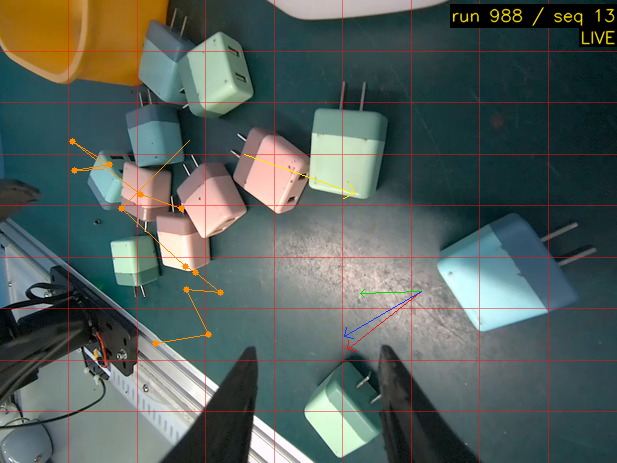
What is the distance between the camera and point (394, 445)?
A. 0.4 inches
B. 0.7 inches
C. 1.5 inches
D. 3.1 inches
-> D
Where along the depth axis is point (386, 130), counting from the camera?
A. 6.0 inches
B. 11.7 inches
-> A
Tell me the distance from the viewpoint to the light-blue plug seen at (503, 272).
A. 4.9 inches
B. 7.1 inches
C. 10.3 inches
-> A
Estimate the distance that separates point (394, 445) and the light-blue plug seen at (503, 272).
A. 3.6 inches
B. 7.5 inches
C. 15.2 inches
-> A
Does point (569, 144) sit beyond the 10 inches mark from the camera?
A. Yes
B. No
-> B
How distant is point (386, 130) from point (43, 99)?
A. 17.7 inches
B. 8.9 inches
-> A
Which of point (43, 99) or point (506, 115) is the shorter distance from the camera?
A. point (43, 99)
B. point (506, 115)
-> B
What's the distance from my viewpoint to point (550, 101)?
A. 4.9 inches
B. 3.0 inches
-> A
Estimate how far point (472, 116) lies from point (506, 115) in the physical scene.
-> 0.6 inches.
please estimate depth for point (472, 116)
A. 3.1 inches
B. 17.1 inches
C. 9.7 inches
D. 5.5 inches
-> D
